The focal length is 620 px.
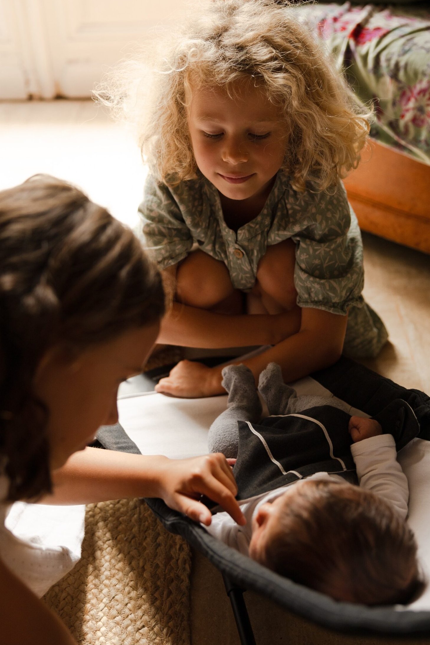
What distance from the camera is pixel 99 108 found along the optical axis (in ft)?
8.15

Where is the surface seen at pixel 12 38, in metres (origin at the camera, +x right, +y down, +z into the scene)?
(-0.78, -1.09, 2.40)

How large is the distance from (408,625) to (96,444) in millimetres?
612

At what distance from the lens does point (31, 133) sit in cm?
230

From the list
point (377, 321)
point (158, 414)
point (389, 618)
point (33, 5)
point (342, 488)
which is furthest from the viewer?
point (33, 5)

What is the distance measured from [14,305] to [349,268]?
0.79 m

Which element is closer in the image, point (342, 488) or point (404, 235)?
point (342, 488)

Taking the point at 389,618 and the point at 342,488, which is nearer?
the point at 389,618

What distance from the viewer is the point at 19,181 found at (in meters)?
2.03

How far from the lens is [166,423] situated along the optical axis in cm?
110

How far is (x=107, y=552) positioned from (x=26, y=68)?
211 centimetres

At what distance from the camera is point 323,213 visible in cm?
112

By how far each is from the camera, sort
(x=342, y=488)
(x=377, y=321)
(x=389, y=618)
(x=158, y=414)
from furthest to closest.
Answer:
(x=377, y=321), (x=158, y=414), (x=342, y=488), (x=389, y=618)

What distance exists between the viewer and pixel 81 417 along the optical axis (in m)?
0.60

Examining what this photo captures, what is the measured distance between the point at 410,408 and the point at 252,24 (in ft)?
2.17

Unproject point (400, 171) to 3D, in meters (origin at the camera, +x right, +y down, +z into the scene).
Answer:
(0.44, -0.36, 1.49)

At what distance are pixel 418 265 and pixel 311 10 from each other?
69cm

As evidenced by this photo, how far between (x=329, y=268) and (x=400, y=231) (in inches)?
20.0

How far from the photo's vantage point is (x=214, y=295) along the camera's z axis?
1250 millimetres

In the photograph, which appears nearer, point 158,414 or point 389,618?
point 389,618

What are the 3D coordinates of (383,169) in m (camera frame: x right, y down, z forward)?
(0.41, -0.37, 1.51)

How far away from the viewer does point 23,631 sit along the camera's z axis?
0.61 metres

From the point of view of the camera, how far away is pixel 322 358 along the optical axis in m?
1.16
